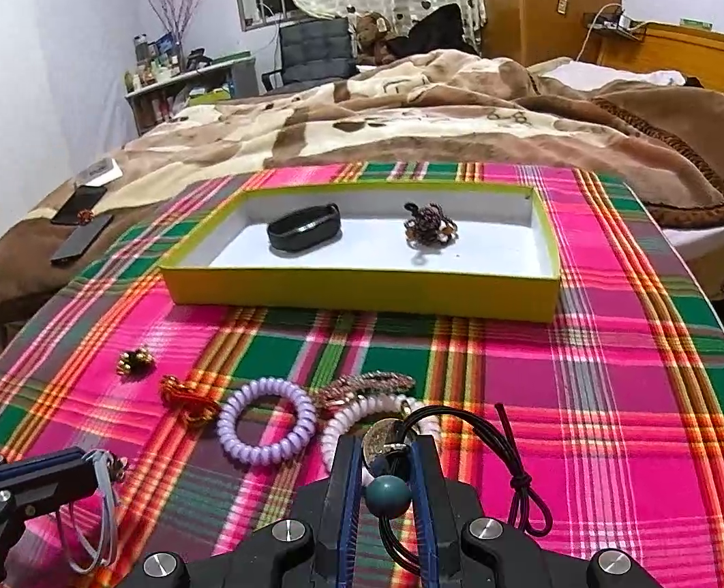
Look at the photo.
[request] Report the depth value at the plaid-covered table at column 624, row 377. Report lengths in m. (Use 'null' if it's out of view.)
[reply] Around 0.198 m.
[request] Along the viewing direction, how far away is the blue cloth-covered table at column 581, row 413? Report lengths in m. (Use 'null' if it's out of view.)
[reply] null
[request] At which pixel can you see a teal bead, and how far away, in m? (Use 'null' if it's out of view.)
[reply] column 390, row 494, 0.104 m
